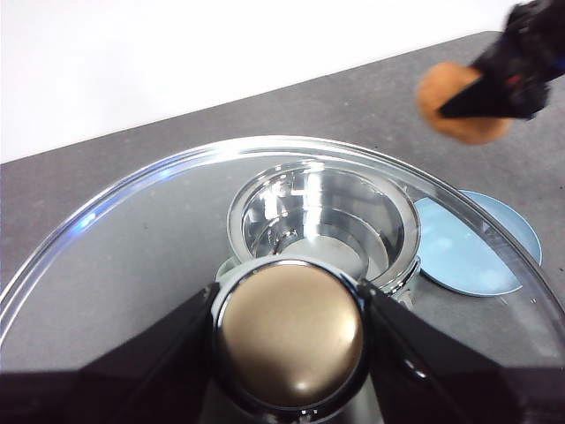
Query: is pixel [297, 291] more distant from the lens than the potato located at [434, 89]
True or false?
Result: false
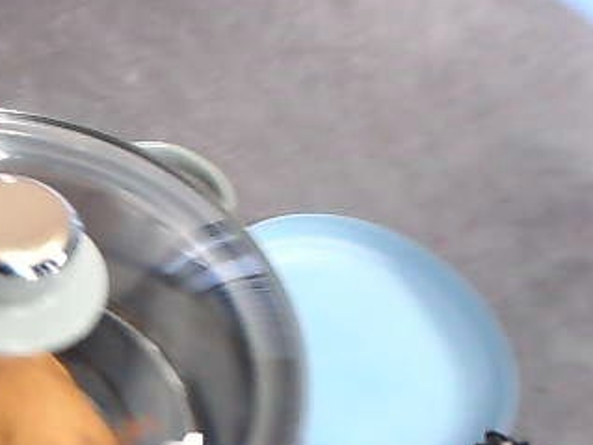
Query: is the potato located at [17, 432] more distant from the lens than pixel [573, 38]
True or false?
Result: false
